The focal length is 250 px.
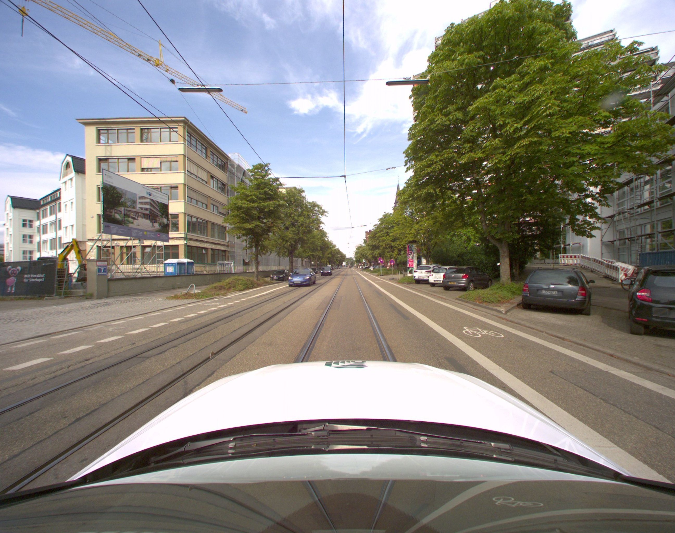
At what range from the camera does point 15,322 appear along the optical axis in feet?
25.8

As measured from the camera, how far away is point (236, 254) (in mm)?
45381

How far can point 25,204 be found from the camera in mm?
65003

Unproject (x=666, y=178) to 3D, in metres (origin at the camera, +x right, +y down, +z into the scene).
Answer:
(22.36, -5.89, 17.44)

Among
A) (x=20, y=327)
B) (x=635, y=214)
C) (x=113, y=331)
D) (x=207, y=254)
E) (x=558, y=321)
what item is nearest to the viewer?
(x=113, y=331)

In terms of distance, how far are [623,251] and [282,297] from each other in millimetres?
27657

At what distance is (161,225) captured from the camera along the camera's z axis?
706 inches

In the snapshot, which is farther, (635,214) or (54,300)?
(635,214)

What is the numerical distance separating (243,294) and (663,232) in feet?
94.5

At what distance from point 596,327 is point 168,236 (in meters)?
23.1

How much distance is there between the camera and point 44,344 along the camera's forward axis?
218 inches

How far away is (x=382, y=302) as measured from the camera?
34.7ft

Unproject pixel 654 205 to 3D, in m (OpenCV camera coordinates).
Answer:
(18.63, -3.52, 15.06)

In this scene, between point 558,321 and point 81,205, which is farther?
point 81,205

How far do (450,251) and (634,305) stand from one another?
85.9 feet

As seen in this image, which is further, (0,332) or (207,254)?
(207,254)

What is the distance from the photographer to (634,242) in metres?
20.7

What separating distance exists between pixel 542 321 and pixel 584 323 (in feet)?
2.86

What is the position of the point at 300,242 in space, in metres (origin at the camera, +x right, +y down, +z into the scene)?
(-6.77, -3.57, 41.21)

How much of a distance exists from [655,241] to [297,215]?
107ft

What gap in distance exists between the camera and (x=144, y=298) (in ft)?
44.1

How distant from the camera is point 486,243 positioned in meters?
19.4

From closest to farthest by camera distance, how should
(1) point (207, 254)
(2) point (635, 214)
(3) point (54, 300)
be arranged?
(3) point (54, 300), (2) point (635, 214), (1) point (207, 254)
